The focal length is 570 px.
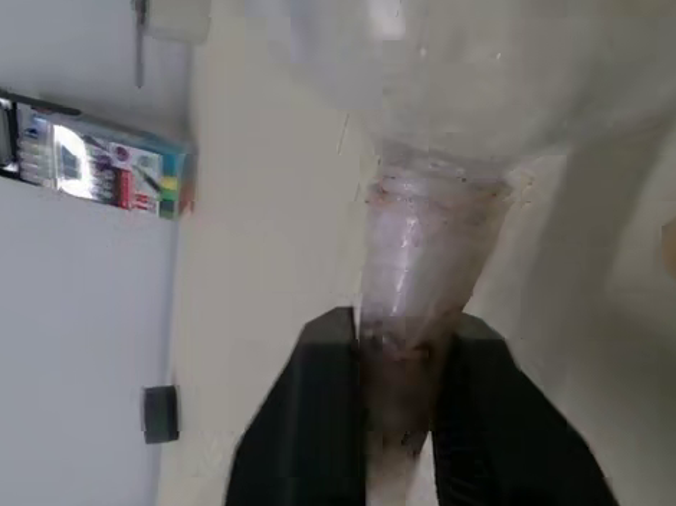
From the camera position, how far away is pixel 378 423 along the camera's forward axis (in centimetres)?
8.2

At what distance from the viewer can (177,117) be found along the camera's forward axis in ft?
1.879

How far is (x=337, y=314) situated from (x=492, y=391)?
0.095 feet

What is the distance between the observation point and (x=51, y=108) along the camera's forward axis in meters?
0.500

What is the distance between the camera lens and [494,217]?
74 mm

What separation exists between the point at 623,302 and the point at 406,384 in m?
0.043

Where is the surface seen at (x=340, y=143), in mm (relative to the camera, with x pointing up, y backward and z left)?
(42, -217, -1)

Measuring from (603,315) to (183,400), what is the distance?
1.813 feet

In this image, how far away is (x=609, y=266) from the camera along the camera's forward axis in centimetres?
9.9

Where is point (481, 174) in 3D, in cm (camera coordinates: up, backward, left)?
(1.0, -7.2, -1.8)

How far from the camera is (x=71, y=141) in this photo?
0.501 meters

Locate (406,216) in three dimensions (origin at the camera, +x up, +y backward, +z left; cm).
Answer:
(0.5, -7.3, -0.9)

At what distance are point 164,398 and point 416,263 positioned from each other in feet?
2.034

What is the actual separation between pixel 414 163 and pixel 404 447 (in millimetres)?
43

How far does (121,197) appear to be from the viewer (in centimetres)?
51.7

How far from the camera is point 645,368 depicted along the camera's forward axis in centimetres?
9.3

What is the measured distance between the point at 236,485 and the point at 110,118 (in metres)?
0.556

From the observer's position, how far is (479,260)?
76 mm
